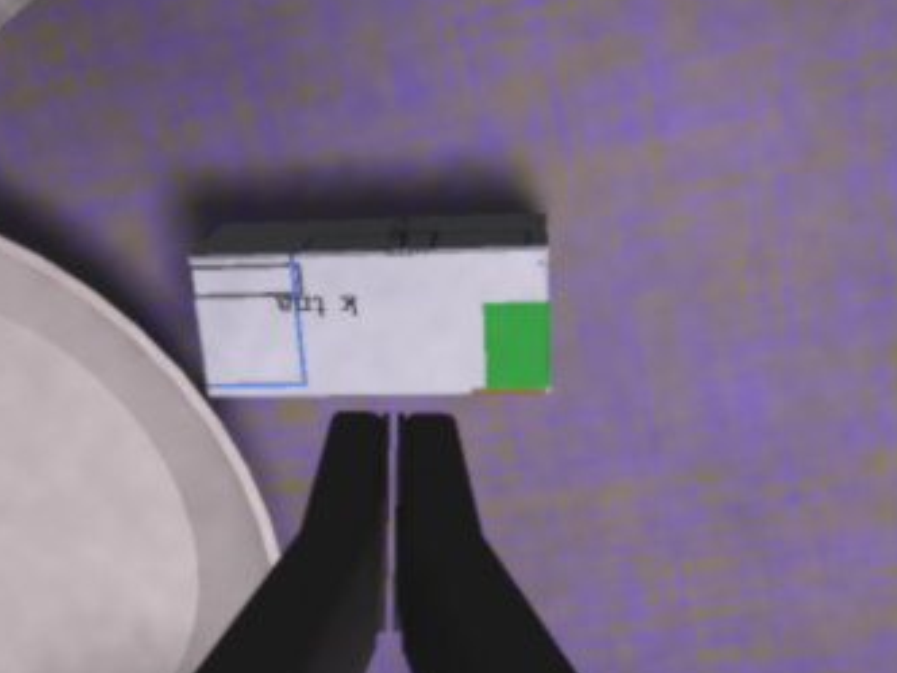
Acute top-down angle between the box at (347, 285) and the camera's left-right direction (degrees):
3
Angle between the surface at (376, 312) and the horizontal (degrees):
0
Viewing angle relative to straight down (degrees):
22
